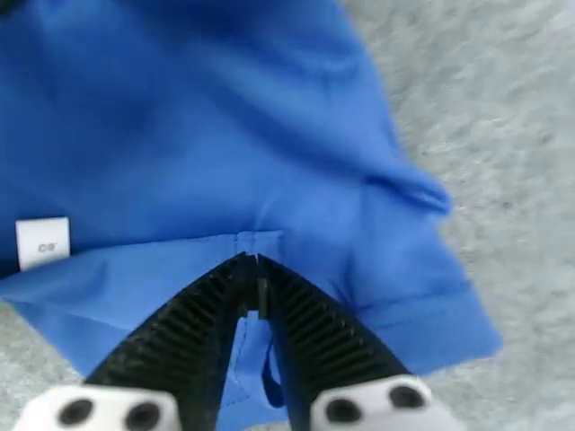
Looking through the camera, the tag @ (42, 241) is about 15.0 cm away.
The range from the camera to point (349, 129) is 13.4 cm.
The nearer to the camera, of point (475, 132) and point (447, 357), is point (475, 132).
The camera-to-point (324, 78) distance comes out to 13.1 cm.
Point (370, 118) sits 13.4 cm from the camera.
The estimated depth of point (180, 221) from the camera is 15.1 cm.
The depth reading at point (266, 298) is 12.0 cm.
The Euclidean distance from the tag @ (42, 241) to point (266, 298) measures 9.0 cm.
